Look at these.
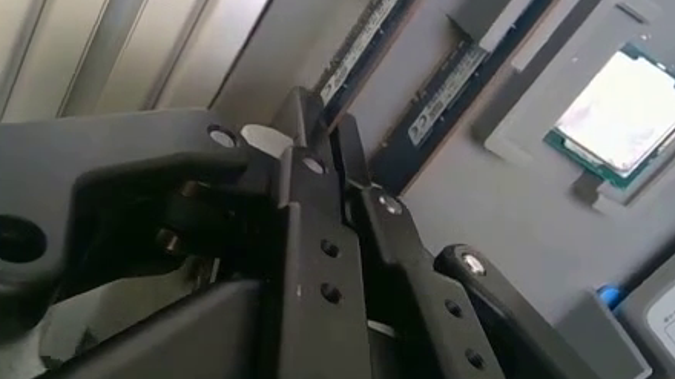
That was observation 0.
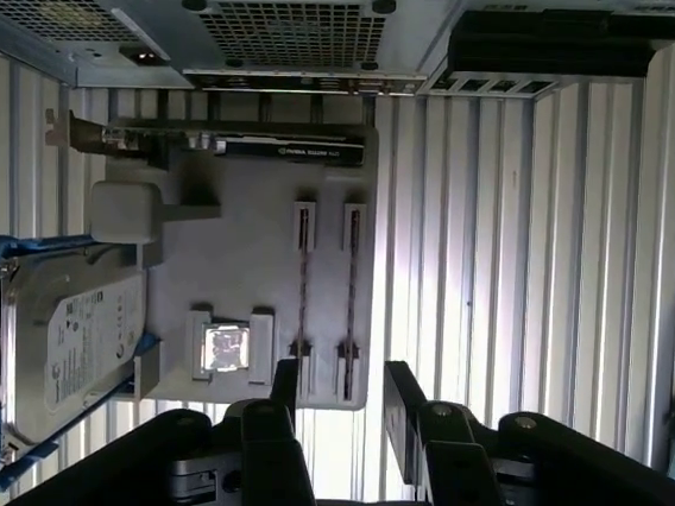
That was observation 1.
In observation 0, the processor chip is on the right.
